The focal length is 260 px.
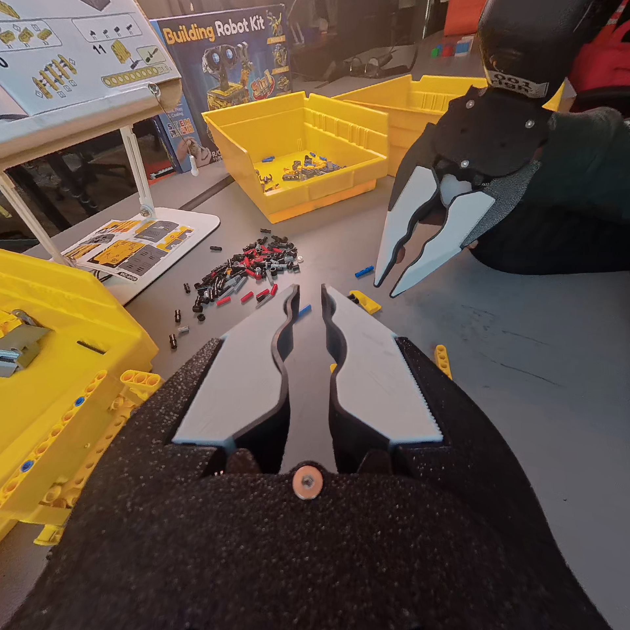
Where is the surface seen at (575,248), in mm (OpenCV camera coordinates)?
(266, -68, 271)

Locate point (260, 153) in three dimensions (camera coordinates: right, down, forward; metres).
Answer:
(-0.117, -0.345, 0.566)

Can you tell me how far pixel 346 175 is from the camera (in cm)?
37.8

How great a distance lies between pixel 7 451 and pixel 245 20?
2.393ft

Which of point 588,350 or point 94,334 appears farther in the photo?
point 94,334

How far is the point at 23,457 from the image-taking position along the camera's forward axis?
0.496 ft

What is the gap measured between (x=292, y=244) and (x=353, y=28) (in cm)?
155.7

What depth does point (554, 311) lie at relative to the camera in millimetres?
245

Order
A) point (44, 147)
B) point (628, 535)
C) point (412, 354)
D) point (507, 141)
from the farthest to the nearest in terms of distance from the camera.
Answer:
point (44, 147), point (507, 141), point (628, 535), point (412, 354)

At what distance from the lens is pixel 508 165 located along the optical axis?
189 mm

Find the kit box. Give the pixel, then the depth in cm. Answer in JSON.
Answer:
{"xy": [225, 68], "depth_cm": 52.2}

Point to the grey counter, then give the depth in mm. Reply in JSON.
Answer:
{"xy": [511, 374], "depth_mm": 208}

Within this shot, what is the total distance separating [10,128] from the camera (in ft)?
0.684

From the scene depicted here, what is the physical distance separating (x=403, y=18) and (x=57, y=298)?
540.9 cm

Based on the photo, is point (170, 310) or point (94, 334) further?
point (170, 310)

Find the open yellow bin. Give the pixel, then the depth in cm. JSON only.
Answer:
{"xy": [341, 190], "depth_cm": 39.2}

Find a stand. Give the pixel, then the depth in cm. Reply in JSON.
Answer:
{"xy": [85, 123], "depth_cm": 25.6}

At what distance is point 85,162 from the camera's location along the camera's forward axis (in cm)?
227.9

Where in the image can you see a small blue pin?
[304, 310]

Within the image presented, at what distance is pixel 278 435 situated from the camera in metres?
0.075

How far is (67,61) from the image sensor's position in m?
0.248

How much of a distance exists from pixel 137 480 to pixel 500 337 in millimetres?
268
